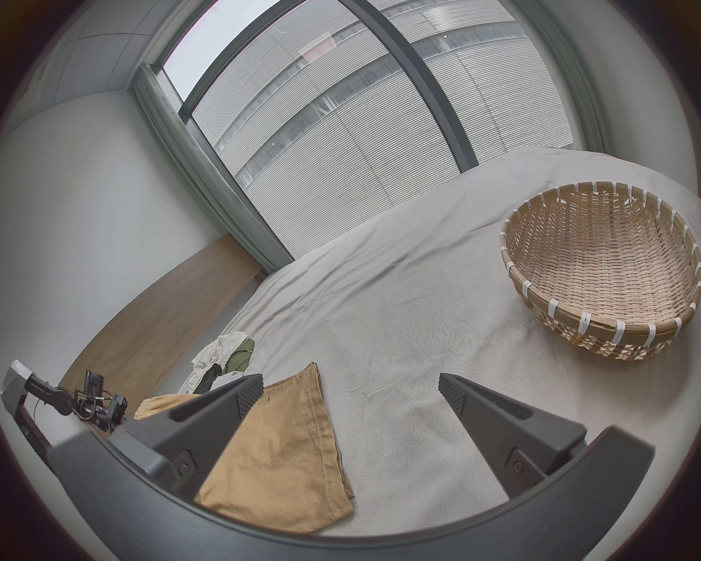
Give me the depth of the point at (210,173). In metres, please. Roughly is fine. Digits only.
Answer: 1.02
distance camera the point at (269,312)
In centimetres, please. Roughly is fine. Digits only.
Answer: 74
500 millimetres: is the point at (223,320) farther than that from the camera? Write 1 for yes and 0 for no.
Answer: 1
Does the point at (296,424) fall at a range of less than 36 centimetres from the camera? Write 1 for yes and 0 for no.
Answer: 1
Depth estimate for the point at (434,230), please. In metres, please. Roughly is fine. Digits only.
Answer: 0.50
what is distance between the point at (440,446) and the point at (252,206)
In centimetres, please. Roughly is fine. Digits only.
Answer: 160
